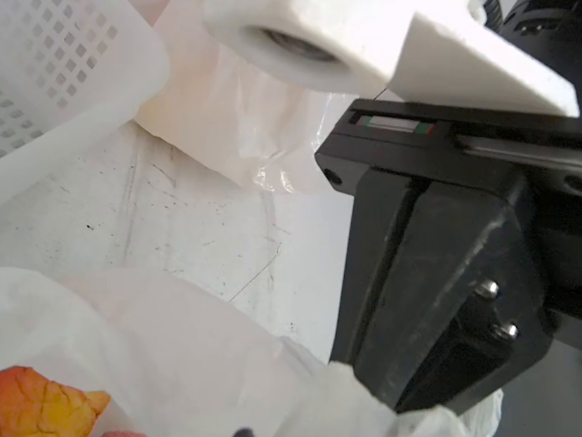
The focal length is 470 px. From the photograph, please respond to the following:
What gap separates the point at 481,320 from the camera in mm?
136

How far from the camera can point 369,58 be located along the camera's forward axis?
0.079 metres

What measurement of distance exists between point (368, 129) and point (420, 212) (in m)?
0.039

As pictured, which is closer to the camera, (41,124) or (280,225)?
(41,124)

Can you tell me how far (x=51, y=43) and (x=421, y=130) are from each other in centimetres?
30.7

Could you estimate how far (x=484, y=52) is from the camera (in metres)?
0.091

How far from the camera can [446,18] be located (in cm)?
8.3

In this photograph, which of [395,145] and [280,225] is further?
[280,225]

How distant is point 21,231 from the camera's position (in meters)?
0.323

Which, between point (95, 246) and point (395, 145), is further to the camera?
point (95, 246)

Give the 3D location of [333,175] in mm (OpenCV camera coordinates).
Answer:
(16, -15, 170)

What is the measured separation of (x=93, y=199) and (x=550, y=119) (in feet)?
1.076

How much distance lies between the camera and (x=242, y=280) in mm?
420

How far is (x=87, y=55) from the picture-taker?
1.108 feet

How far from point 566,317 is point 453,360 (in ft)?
0.113

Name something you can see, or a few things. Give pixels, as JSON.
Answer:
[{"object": "orange-yellow peach", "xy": [26, 420]}]

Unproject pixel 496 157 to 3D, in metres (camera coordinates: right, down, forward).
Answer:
(0.056, -0.016, 0.125)

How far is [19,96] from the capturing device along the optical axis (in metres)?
0.357
